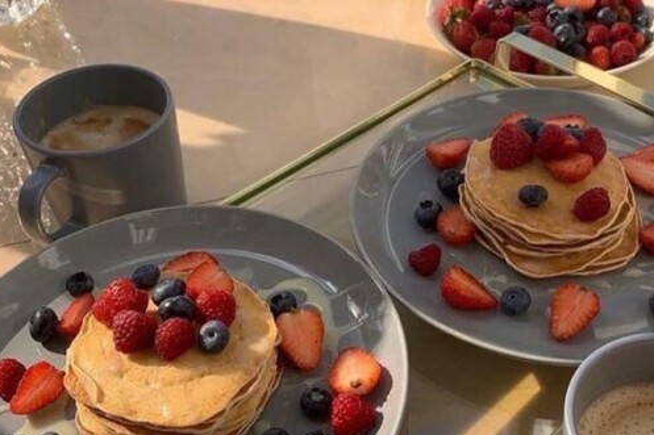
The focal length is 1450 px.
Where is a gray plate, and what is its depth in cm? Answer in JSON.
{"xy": [616, 289], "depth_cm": 84.2}
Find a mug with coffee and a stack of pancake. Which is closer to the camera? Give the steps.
Mug with coffee: at (98, 147), depth ≈ 90.2 cm
Stack of pancake: at (173, 392), depth ≈ 73.4 cm
Compare the depths: 73.4 < 90.2
Answer: stack of pancake
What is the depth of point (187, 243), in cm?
84.6
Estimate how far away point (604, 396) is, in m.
0.72
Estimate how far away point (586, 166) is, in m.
0.86
